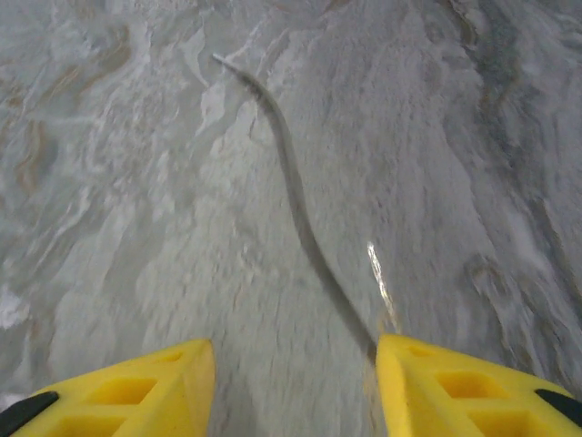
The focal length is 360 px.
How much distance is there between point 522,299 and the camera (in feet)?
0.590

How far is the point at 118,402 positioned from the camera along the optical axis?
73 mm

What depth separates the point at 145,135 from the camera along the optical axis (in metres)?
0.163

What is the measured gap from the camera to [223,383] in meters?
0.135

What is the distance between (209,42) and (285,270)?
130 millimetres

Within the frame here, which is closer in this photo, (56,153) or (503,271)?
(56,153)

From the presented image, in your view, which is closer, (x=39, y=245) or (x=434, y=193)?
(x=39, y=245)

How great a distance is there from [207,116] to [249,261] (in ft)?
0.246

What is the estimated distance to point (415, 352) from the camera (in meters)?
0.081

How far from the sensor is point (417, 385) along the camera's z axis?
6.6cm

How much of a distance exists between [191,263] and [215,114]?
7.6cm

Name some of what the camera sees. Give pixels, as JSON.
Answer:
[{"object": "loose lace", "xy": [291, 192]}]

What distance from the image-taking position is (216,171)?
0.165m

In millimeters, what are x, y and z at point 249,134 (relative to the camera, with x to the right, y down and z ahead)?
(-21, -42, 176)

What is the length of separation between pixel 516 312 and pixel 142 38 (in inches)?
9.25

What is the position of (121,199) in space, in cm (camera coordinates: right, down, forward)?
(-7.3, -0.8, 15.0)

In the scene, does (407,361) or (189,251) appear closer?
(407,361)

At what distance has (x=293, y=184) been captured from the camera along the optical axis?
17.2 centimetres
